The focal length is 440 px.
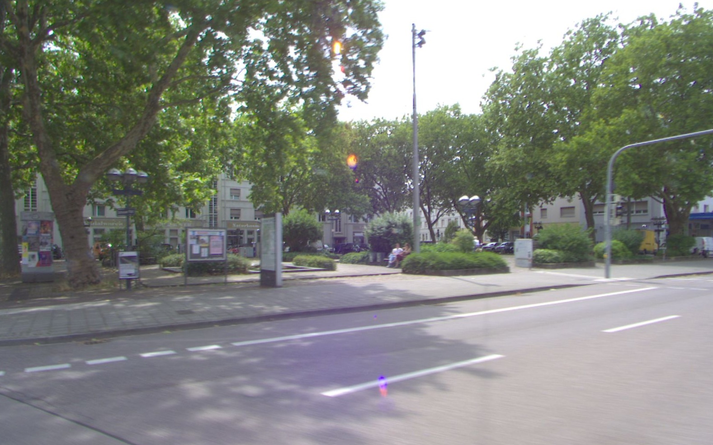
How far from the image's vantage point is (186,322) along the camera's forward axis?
8.99m

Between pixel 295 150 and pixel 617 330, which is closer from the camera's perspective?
pixel 617 330

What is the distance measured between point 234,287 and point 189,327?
6.35 m

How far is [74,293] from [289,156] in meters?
10.2

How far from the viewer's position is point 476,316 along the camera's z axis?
10.2 meters

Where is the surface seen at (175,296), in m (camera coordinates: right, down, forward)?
(-5.07, 2.01, 12.41)

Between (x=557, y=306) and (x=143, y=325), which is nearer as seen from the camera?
(x=143, y=325)

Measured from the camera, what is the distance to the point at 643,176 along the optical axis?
37392 mm

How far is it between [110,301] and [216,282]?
5.08m

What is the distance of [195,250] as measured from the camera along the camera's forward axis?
15.5 m

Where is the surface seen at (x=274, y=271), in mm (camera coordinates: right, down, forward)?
(-2686, 1549, 14593)

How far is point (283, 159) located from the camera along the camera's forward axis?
2004 cm

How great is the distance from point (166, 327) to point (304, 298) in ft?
14.2

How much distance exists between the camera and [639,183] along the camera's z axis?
32793 millimetres

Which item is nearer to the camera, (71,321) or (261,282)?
(71,321)

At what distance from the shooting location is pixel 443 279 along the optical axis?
17.8m

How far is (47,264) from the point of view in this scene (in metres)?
18.1

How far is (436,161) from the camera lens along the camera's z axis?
2136 inches

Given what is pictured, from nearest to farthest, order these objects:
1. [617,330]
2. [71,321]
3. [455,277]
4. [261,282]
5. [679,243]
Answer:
[617,330]
[71,321]
[261,282]
[455,277]
[679,243]

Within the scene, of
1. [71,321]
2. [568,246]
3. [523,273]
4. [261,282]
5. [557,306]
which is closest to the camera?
[71,321]

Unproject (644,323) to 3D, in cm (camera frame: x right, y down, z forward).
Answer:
(582, 197, 881)

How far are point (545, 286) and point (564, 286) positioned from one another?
0.97 m

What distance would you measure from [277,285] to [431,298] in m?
5.07
